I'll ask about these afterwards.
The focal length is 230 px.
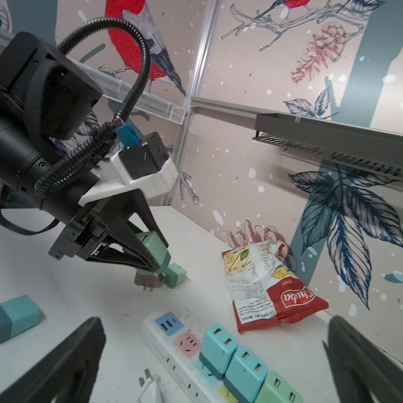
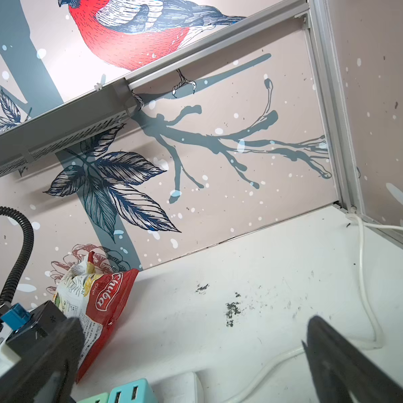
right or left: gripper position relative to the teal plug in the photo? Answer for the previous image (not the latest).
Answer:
right
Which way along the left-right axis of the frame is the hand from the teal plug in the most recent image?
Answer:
right
